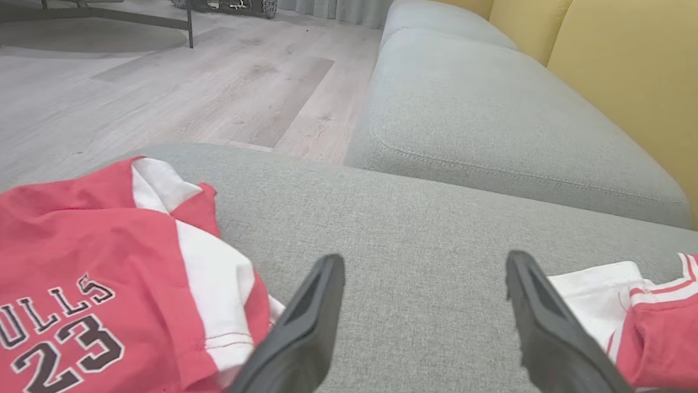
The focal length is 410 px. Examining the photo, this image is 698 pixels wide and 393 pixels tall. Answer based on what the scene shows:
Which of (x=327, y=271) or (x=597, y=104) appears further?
(x=597, y=104)

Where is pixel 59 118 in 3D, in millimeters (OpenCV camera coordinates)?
(-805, -216, 1307)

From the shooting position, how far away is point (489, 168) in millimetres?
576

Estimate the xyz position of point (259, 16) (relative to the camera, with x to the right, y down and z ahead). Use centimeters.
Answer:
(-60.6, -124.8, 310.6)

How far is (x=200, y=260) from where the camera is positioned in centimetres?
23.2

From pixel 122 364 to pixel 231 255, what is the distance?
0.075 meters

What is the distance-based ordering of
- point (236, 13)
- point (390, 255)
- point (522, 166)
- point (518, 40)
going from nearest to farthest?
point (390, 255) → point (522, 166) → point (518, 40) → point (236, 13)

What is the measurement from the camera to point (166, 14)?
273.6 cm

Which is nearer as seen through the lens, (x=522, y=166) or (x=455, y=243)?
(x=455, y=243)

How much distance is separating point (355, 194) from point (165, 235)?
0.586 ft

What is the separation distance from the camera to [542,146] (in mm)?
611

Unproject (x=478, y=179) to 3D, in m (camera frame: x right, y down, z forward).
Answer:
(0.184, -0.026, 0.573)

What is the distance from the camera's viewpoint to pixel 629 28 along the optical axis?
94.6 cm

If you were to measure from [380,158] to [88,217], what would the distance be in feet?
1.324

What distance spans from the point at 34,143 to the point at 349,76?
1.329 m

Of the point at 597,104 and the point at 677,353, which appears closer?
the point at 677,353

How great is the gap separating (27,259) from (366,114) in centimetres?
56.2

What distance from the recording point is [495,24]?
91.60 inches

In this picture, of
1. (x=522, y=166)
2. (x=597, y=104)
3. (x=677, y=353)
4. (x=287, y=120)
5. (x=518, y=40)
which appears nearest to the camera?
(x=677, y=353)

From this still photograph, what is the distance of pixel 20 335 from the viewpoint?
18.9 cm

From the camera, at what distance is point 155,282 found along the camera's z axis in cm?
21.0

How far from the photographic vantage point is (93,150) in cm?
117.1

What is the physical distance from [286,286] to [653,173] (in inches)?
25.44
